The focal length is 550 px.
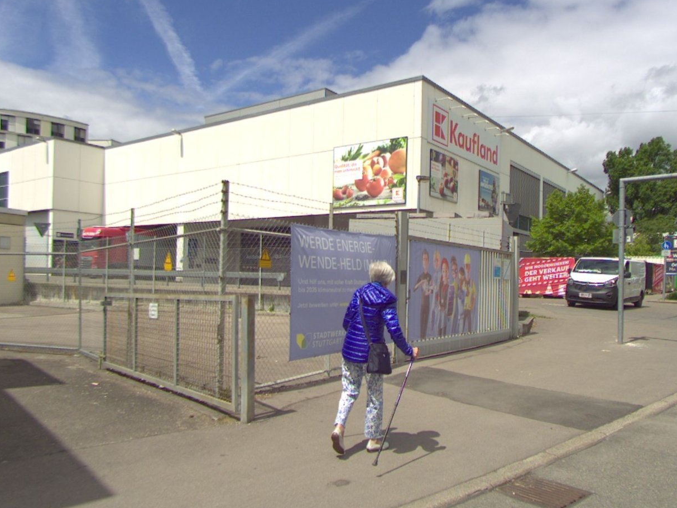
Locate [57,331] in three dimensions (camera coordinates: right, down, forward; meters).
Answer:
(-7.28, 1.93, 14.20)

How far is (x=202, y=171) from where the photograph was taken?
4098 centimetres

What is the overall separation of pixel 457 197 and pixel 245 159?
14672 mm

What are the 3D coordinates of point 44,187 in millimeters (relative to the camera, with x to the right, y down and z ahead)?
(-24660, -5384, 46272)

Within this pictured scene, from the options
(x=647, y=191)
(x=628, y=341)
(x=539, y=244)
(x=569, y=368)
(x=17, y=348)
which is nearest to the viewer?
(x=569, y=368)

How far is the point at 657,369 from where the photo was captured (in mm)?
8827

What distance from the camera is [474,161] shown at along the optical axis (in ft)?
117

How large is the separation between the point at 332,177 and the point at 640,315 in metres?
19.8

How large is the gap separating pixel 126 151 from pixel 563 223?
114ft

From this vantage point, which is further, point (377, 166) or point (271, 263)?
point (377, 166)

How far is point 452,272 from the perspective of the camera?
10523 millimetres

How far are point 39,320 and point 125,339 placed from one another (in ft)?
38.6

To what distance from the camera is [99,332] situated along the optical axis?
915 centimetres

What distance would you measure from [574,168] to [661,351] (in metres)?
46.3

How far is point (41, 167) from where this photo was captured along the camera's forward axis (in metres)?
46.8

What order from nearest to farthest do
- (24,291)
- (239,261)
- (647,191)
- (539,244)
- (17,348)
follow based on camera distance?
(239,261) → (17,348) → (24,291) → (539,244) → (647,191)

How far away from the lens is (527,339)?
1271 centimetres

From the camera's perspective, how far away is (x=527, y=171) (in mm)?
43870

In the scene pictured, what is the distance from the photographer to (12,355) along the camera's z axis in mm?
10199

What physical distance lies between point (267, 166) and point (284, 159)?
1589mm

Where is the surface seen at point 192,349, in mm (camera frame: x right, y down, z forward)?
(-1659, 1034, 6223)

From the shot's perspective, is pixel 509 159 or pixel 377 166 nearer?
pixel 377 166

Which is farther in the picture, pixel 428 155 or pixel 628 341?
pixel 428 155
